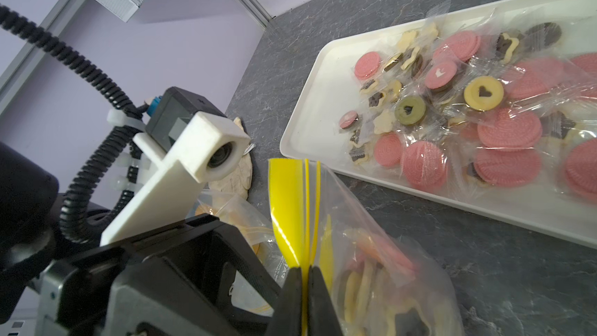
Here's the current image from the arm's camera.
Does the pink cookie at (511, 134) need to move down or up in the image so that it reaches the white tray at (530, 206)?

down

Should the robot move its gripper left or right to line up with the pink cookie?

right

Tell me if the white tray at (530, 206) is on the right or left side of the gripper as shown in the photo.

right

